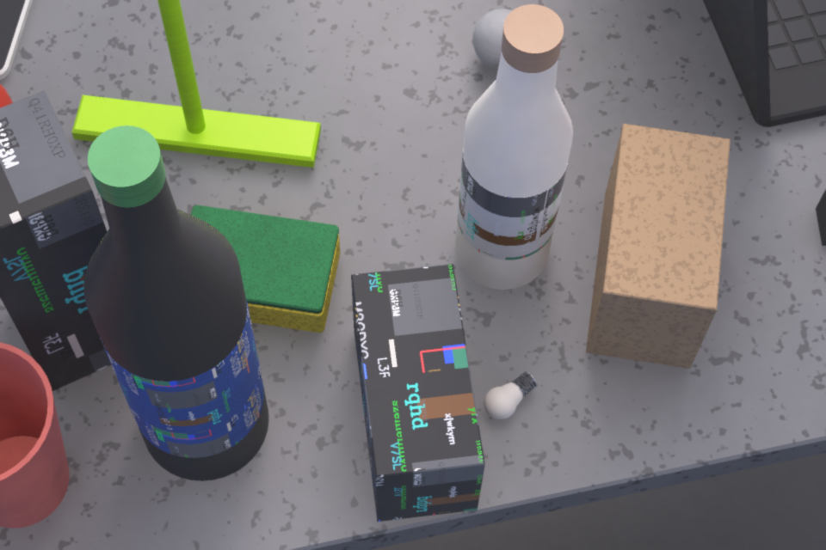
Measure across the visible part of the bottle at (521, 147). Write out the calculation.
True span: about 5.9 cm
Endpoints: (463, 136), (568, 157)
Span in pixels = sqrt((568 - 463)^2 + (157 - 136)^2) = 107 px
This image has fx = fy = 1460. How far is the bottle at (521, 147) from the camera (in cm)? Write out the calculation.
Distance from the camera = focal length * true span / span in pixels = 1460 * 5.9 / 107 = 80.5 cm
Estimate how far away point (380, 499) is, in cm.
81.2
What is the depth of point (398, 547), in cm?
169.7
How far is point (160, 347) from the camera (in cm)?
69.1
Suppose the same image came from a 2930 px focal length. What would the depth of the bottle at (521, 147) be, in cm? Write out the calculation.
Distance from the camera = focal length * true span / span in pixels = 2930 * 5.9 / 107 = 161.6 cm
